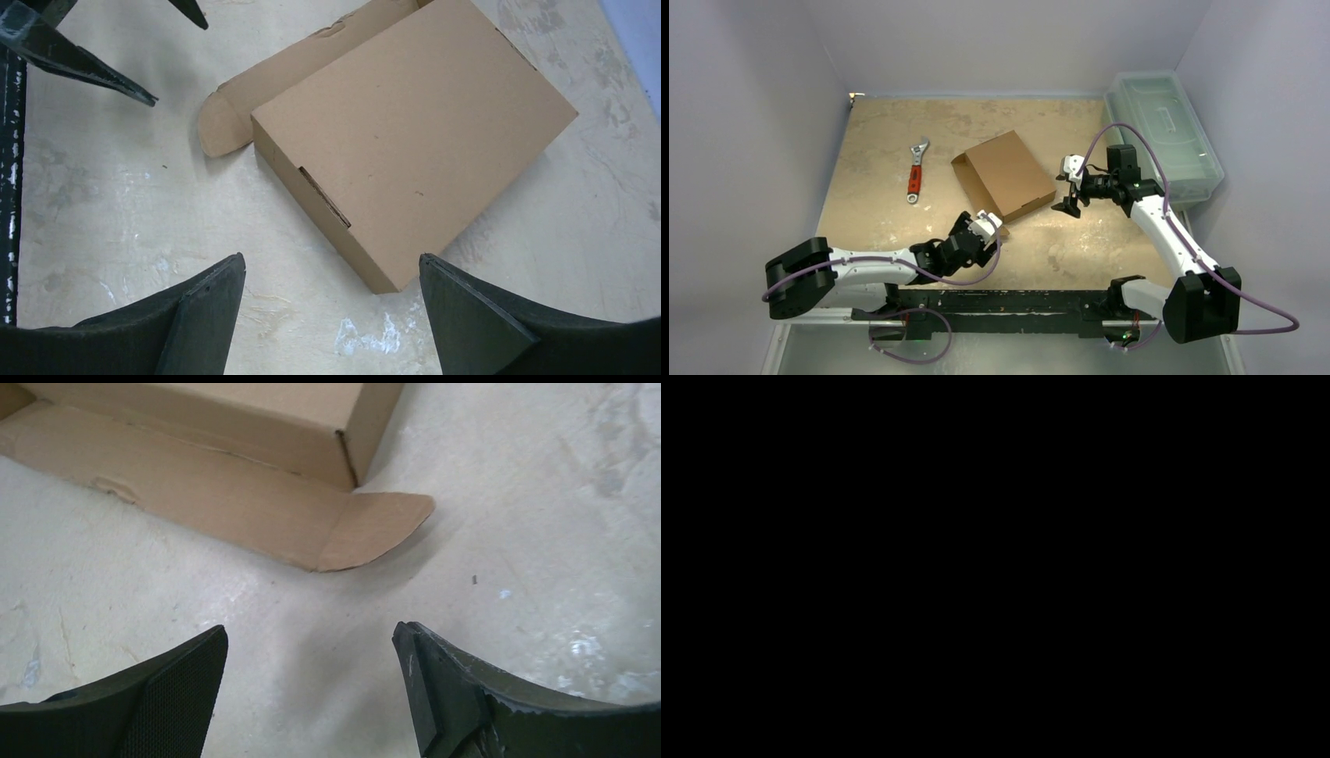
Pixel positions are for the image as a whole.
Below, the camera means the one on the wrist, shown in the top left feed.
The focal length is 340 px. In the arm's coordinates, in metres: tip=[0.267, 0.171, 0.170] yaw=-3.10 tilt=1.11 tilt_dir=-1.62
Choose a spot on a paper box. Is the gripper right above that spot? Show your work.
Paper box: pixel (413, 141)
Where the gripper would land: (300, 272)
Error right in the image ≈ 0.086 m
Error up in the image ≈ 0.105 m
Image right, in the arm's axes = (cos(yaw), sin(yaw)) = (cos(-3.10), sin(-3.10)) = (-0.999, -0.042)
Image up, in the arm's axes = (-sin(yaw), cos(yaw)) = (0.042, -0.999)
Move = error right × image right + error up × image up = 0.086 × (-0.999, -0.042) + 0.105 × (0.042, -0.999) = (-0.082, -0.109) m
Target = tip + move = (0.267, 0.171) + (-0.082, -0.109) = (0.185, 0.062) m
Length of the move = √((-0.082)² + (-0.109)²) = 0.136 m
Lined up (within 0.02 m)? 0.136 ≥ 0.02, so no
